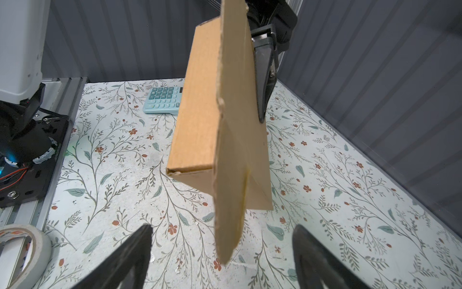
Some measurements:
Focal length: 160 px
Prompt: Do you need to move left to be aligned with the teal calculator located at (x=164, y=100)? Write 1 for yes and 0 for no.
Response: 1

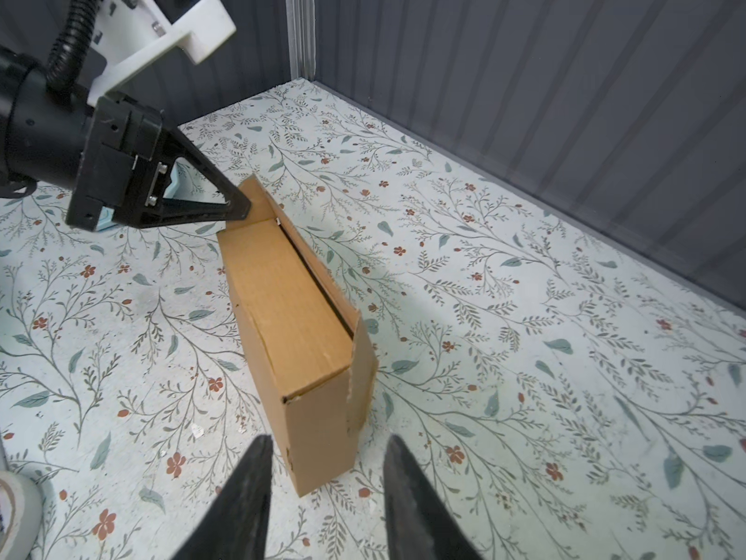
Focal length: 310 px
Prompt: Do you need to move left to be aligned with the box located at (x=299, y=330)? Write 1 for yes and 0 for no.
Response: 1

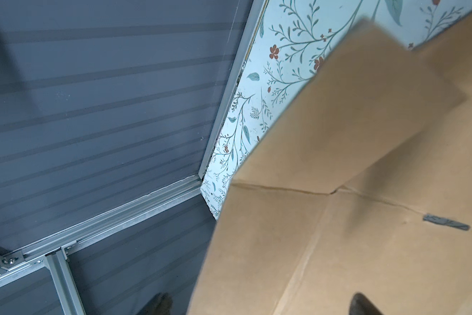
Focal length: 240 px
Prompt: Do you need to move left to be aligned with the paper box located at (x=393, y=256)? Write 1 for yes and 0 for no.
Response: 0

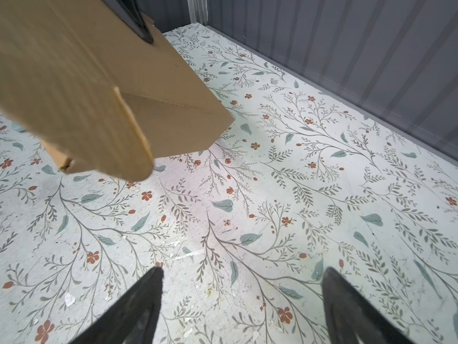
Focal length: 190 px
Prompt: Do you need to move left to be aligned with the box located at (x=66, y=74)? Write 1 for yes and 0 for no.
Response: 1

